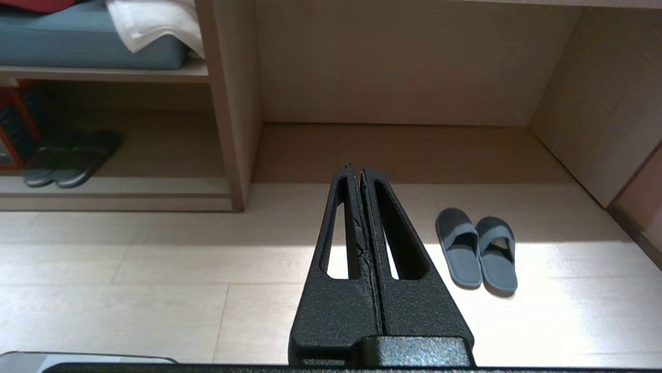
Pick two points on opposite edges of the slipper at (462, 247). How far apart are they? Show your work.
Actual size ≈ 9.8 cm
Edge pixels: (443, 254), (477, 243)
Size in pixels = √((477 - 443)² + (254 - 243)²) = 36 px
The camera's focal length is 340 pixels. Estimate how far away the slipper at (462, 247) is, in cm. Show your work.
Distance from the camera = focal length · actual size / size in pixels = 340 · 9.8 / 36 = 92.6 cm
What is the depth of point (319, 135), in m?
1.360
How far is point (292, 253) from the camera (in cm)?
91.8
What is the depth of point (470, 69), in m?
1.306
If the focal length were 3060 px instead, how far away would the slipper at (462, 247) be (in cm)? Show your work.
Distance from the camera = focal length · actual size / size in pixels = 3060 · 9.8 / 36 = 833.0 cm
